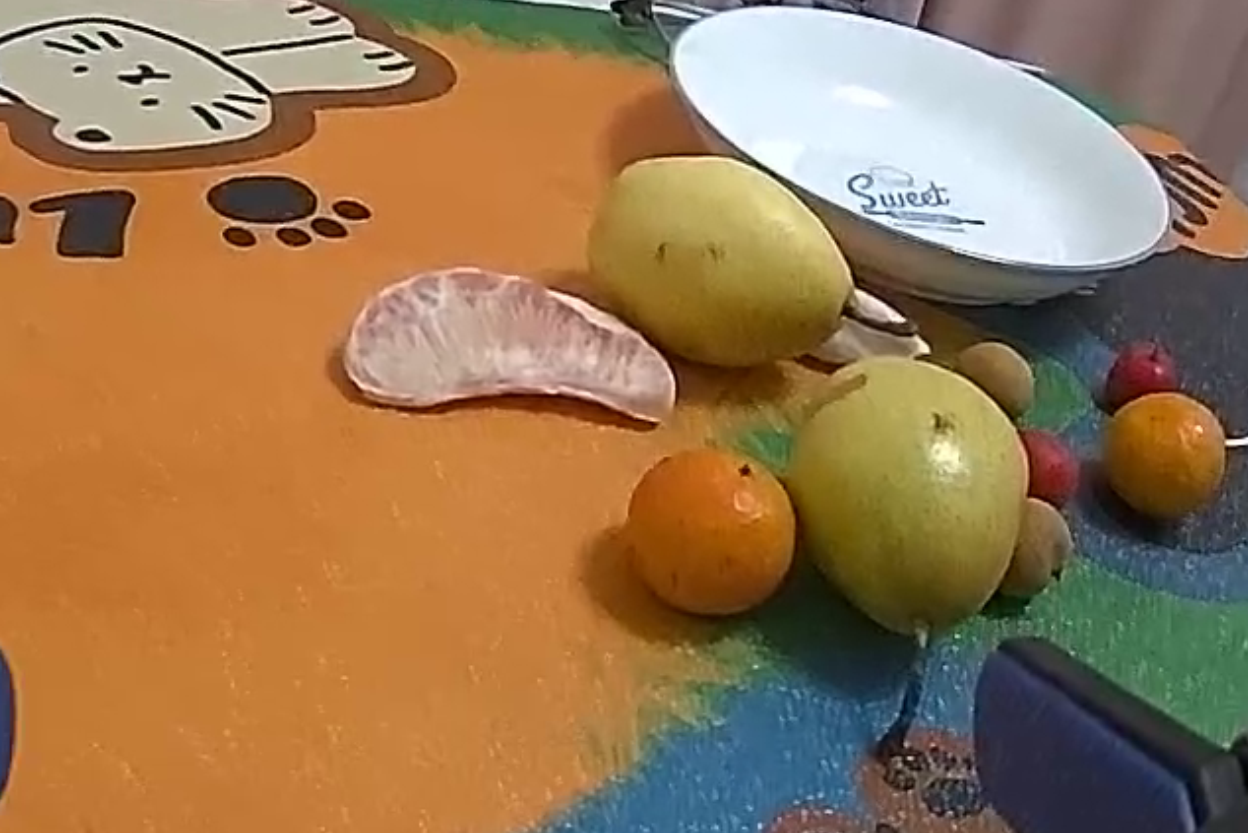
### Suppose the robot wants the white plate near column 967, row 184 dead centre in its view. Should it rotate the camera left or right?
right

### Would the yellow fruit near column 715, row 262 have a bigger row number than the small orange near column 705, row 530 in an image array where row 0 is the top?
no

